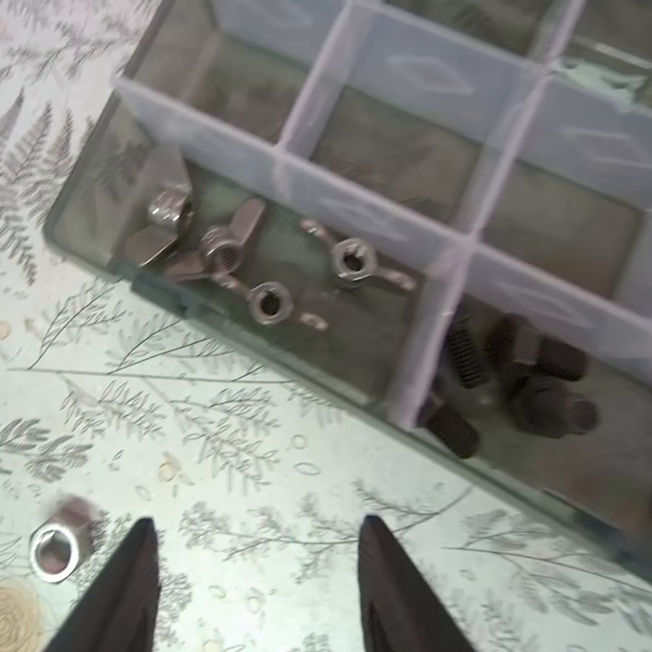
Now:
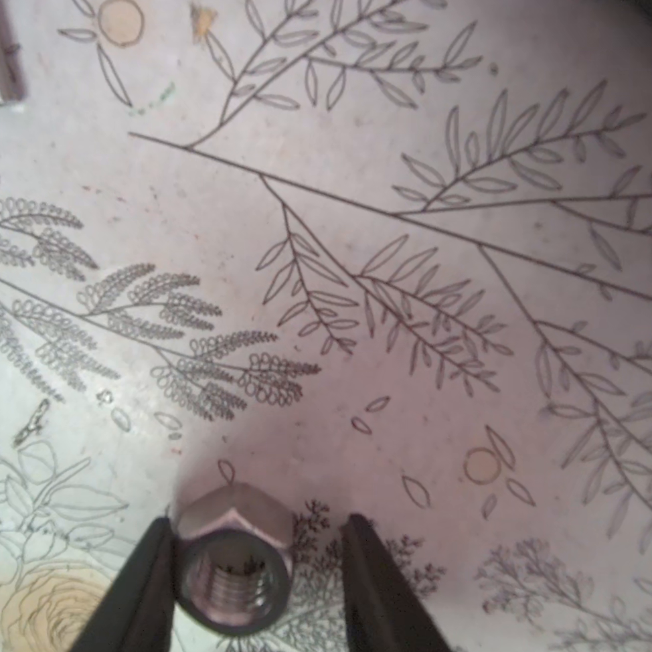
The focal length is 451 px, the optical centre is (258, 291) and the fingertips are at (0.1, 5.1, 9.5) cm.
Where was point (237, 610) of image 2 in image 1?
[58, 570]
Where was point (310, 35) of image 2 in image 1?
[66, 318]
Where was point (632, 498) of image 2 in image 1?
[232, 469]
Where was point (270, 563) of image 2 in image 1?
[70, 543]
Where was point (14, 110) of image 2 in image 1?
out of view
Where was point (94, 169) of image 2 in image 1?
out of view
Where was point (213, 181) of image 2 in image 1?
[39, 379]
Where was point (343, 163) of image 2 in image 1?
[85, 359]
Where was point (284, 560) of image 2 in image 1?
[76, 540]
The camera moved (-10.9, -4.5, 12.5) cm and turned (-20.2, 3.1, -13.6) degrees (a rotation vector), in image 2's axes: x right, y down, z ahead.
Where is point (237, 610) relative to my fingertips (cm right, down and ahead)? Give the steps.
In image 1: (58, 570)
Lens distortion: small
Without the rotation = (58, 570) rotated by (20.2, -3.1, 13.6) degrees = (17, 339)
Disparity in y = 339 - 610 = -271 px
Pixels from centre = 339 - 291 = 48 px
Depth = (focal length * move down - pixels from centre * move ahead) / disparity = (451 * (-4.5) - 48 * 12.5) / (-271) = (-2029.5 - 600) / (-271) = -2629.5 / (-271) = 9.7 cm
Right of the camera ~ -0.4 cm
Down from the camera ~ 6.4 cm
From the fingertips = (right, down, depth) - fingertips = (-0.4, 6.4, 9.7) - (0.1, 5.1, 9.5) = (-0.5, 1.3, 0.2) cm
Between the fingers? maybe
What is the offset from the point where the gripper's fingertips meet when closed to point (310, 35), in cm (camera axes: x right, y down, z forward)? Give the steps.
In image 1: (66, 318)
Lens distortion: small
Without the rotation = (66, 318) rotated by (20.2, -3.1, 13.6) degrees = (42, 100)
Disparity in x = 42 - 310 = -268 px
Pixels from centre = 42 - 258 = -216 px
Depth = (focal length * move right - pixels from centre * move ahead) / disparity = (451 * (-10.9) - (-216) * 12.5) / (-268) = (-4915.9 - (-2700)) / (-268) = -2215.9 / (-268) = 8.3 cm
Right of the camera ~ 1.0 cm
Down from the camera ~ -4.4 cm
From the fingertips = (right, down, depth) - fingertips = (1.0, -4.4, 8.3) - (0.1, 5.1, 9.5) = (0.9, -9.5, -1.2) cm
Between the fingers? no
